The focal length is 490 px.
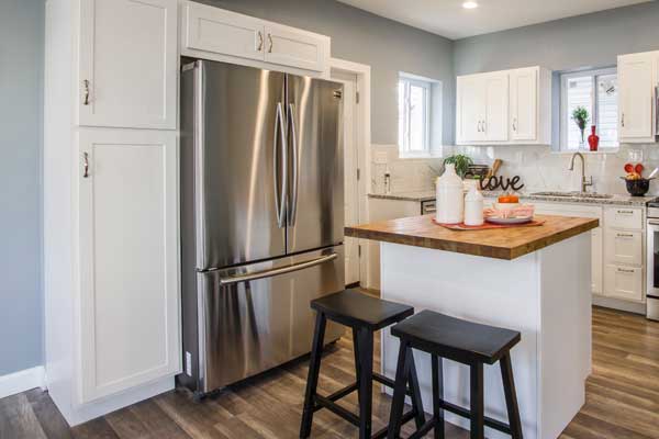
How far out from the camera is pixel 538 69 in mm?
4812

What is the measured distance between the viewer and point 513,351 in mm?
2121

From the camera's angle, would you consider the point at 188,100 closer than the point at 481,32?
Yes

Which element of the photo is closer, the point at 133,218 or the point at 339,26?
the point at 133,218

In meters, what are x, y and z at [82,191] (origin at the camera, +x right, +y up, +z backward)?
(-1.14, 0.13, -2.27)

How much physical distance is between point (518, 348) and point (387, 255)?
29.7 inches

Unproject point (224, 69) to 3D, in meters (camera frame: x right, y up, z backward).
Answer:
(-0.54, 0.78, -2.54)

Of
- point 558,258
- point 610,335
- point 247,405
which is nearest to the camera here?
point 558,258

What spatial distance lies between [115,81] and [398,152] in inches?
130

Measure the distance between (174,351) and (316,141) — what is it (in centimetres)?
148

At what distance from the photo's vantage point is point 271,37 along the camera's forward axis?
302cm

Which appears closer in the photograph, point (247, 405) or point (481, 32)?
point (247, 405)

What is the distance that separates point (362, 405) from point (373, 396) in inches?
28.0

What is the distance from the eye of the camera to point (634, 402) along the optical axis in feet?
8.35

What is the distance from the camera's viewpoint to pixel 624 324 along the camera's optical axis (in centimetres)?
378

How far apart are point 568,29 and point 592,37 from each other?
0.85 ft

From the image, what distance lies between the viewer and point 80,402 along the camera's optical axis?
2.32 metres

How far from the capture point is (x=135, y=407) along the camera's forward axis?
2557 mm

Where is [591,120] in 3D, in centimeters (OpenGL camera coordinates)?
(263, 100, -491)

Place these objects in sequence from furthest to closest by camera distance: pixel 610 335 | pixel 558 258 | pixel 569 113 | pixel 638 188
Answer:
pixel 569 113
pixel 638 188
pixel 610 335
pixel 558 258

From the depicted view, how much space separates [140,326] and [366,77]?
3179 millimetres

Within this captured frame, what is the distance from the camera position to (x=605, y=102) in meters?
4.84

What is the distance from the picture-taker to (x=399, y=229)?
2250 mm
